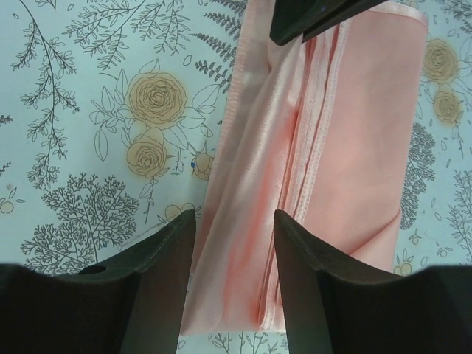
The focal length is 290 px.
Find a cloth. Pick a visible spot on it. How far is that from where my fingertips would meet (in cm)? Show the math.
Where the fingertips would meet: at (233, 217), depth ≈ 14.9 cm
Cloth: at (320, 113), depth ≈ 21.4 cm
Ahead = object depth - fingertip depth = 21.4 - 14.9 = 6.5 cm
Right of the fingertips ≈ 6.4 cm
Down from the fingertips ≈ -6.8 cm
Total distance = √(ahead² + right² + down²) = √(6.5² + 6.4² + (-6.8)²) = 11.4 cm
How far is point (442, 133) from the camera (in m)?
0.242
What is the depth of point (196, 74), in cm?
20.7
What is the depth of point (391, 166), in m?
0.222
